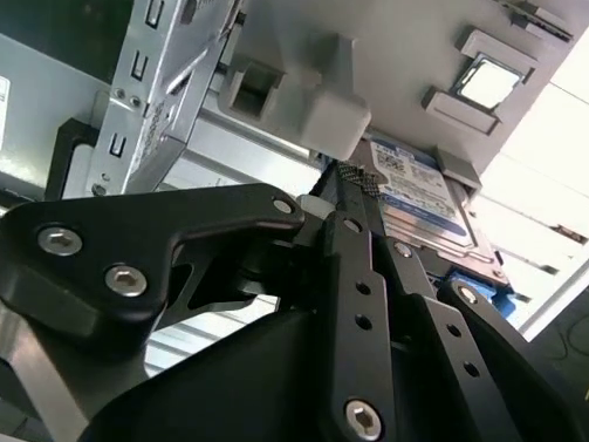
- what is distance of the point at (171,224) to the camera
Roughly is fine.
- 0.09 metres
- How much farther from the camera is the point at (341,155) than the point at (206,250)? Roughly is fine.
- 0.13 metres
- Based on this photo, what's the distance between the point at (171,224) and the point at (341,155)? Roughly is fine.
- 0.15 metres
